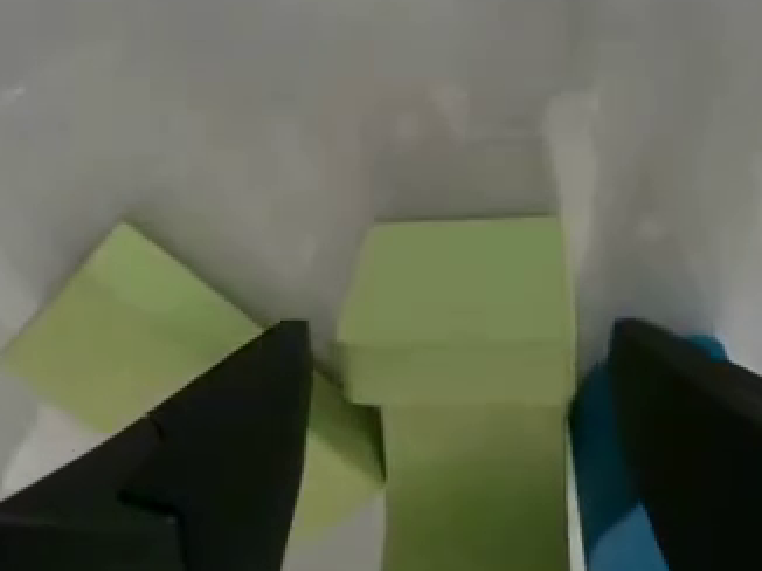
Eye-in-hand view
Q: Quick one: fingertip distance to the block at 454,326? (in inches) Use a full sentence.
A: From the end effector fingertips to the block at 454,326 it is 0.5 inches.
